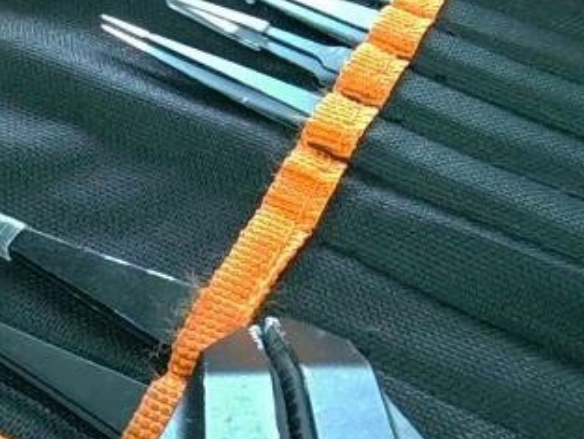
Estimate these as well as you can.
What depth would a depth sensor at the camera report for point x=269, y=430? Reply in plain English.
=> Estimated at 7 cm.
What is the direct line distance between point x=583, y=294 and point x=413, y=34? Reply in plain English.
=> I get 6 cm.
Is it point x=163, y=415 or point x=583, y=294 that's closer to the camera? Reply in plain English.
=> It's point x=163, y=415.
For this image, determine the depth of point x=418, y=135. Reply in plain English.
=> Looks like 13 cm.
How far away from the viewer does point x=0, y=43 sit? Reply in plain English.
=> Looks like 14 cm.
